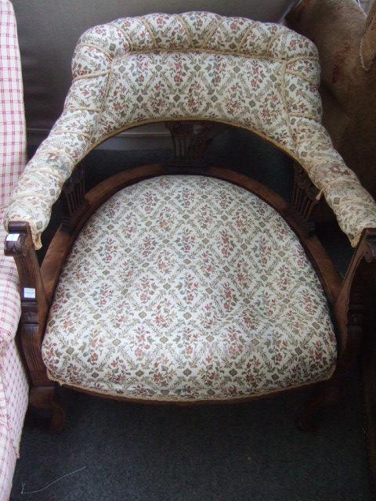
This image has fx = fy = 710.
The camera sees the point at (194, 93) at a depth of 1.50 metres.
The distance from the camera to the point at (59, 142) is 1.36 metres.
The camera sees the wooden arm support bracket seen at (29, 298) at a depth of 1.26 metres.
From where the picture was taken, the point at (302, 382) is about 1.33 metres away.
